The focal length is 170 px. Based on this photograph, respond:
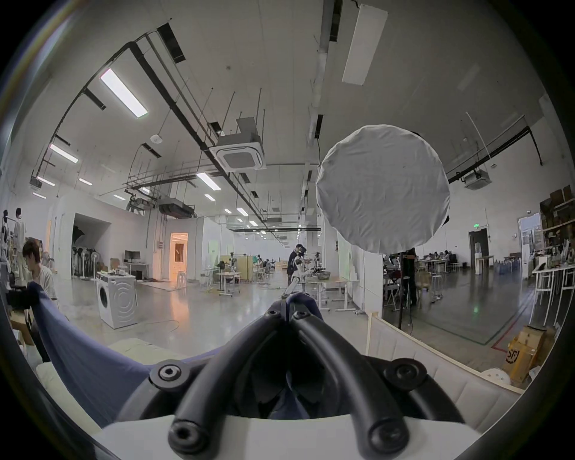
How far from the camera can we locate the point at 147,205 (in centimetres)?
578.2

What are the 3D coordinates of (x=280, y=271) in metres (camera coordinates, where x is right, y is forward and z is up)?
(-0.314, 6.864, -1.702)

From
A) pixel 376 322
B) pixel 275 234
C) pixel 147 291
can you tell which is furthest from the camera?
pixel 275 234

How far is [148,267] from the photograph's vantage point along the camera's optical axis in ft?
17.925

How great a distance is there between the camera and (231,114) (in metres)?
4.062

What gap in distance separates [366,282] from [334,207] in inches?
104.66

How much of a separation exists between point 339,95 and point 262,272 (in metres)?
6.700

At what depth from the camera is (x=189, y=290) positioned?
5097 mm

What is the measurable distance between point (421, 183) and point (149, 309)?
15.791 feet

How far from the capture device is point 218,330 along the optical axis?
8.082 ft

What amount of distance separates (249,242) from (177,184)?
4.291m

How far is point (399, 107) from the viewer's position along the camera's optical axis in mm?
3348

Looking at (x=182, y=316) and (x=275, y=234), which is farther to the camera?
(x=275, y=234)

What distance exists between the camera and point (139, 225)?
18.174 feet

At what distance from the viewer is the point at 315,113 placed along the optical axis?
10.270 ft

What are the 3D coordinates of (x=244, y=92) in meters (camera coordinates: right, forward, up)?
(-1.116, 3.328, 3.538)

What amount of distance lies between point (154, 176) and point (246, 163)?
5712 millimetres

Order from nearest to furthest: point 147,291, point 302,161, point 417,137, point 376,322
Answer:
point 417,137, point 376,322, point 147,291, point 302,161

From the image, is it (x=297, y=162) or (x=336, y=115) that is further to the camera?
(x=297, y=162)

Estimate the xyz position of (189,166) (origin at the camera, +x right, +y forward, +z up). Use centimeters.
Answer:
(-401.5, 591.9, 258.7)

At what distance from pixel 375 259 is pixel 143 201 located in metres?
8.437

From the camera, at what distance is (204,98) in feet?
10.716

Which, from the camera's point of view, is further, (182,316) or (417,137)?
(182,316)
